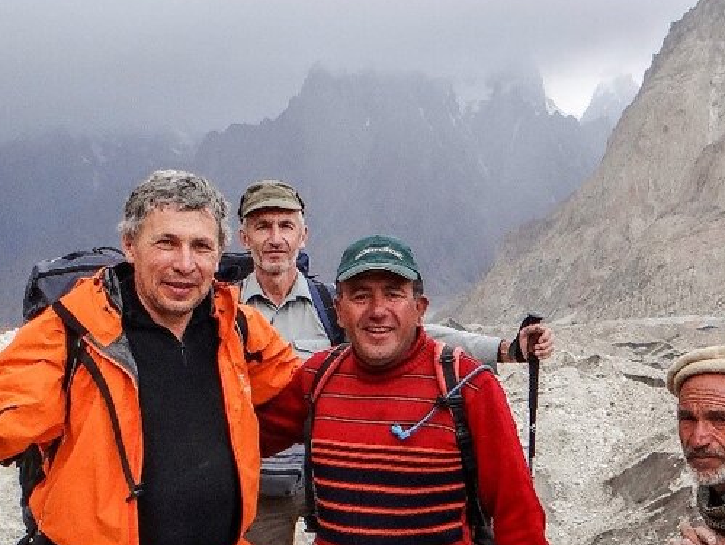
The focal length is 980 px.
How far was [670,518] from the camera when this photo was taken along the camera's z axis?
10841 millimetres

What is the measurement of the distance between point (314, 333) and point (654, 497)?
9.10m

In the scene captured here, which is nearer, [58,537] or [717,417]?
[717,417]

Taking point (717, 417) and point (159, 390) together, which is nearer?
point (717, 417)

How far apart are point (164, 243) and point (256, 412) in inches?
23.7

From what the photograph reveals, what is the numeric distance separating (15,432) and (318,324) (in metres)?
1.70

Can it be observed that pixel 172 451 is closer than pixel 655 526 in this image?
Yes

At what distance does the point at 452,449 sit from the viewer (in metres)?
2.70

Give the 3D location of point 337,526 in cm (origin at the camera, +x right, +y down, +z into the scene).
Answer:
(-7, 71, 272)

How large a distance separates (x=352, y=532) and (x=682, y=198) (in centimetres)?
7365

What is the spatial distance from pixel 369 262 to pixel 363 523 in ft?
2.37

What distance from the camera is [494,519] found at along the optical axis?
279 cm

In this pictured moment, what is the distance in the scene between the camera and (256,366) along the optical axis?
3131 millimetres

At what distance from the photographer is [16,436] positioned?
2.70 m

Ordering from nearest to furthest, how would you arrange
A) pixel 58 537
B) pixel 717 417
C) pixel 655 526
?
pixel 717 417, pixel 58 537, pixel 655 526

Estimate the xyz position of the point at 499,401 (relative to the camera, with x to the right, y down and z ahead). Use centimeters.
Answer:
(39, 37, 274)

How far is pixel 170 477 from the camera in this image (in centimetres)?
280

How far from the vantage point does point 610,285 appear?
69694mm

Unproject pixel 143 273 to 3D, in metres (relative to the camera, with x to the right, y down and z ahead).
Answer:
(-0.60, 0.02, 2.90)

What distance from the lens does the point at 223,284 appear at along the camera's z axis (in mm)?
3164

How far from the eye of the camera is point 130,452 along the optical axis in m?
2.75

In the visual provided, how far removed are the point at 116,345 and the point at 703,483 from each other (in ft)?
5.34

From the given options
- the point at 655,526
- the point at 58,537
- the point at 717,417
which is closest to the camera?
the point at 717,417
